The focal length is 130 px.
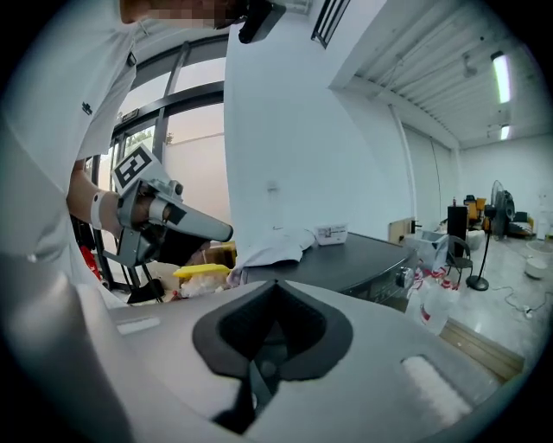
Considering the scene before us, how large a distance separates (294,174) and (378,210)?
1027 millimetres

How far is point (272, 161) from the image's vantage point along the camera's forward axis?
42.49 inches

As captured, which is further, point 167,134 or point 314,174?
point 167,134

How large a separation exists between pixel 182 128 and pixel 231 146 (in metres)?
0.975

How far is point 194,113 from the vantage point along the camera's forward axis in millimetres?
1263

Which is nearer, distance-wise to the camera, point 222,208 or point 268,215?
point 268,215

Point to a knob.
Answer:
(403, 278)

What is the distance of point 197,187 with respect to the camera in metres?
1.324

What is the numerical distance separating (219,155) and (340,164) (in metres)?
1.300

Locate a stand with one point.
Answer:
(488, 241)

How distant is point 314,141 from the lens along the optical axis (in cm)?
110.5

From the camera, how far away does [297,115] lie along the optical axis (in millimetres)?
1069

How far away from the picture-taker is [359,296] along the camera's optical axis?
26.2 cm

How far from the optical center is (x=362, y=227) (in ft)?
4.003

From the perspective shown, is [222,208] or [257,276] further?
[222,208]

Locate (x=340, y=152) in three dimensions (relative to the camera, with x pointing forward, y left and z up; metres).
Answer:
(1.140, -0.638, 0.646)

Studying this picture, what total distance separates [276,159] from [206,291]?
1.148 meters

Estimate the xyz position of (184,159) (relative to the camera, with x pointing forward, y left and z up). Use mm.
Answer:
(1289, 1080, 691)

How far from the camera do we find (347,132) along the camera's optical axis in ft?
3.732
